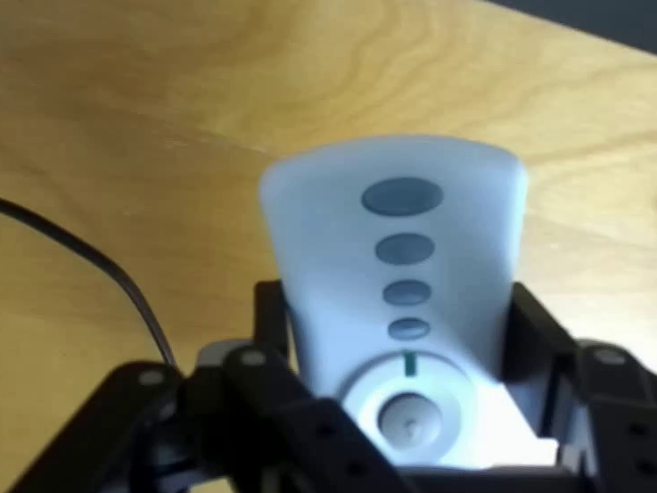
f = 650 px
**Question:** Which has the larger distance to the camera, the point at (493, 299) or the point at (83, 159)? Answer in a sentence.
**Answer:** As for the point at (493, 299) and the point at (83, 159), the farther away is the point at (83, 159).

**Question:** Estimate the camera's range to the point at (506, 81). Roughly is fine. Answer in a sentence.
**Answer:** In this image, the depth of the point at (506, 81) is roughly 24 centimetres.

**Question:** what depth is the point at (98, 242) at
Roughly is fine. Tell me briefly.
**Answer:** The point at (98, 242) is at a depth of 22 centimetres.

**Question:** Kindly provide the distance between the point at (83, 159) and the point at (506, 81). Roughly is fine. Answer in a sentence.
**Answer:** The straight-line distance between the point at (83, 159) and the point at (506, 81) is 15 centimetres.

